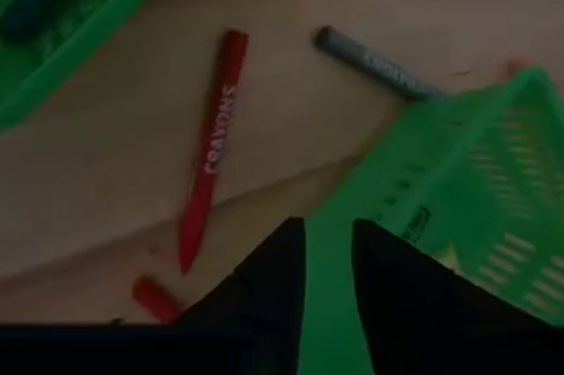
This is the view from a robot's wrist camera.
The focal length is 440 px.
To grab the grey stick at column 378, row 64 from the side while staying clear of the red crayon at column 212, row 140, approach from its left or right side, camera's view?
right
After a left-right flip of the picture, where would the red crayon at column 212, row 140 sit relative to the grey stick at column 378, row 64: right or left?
right
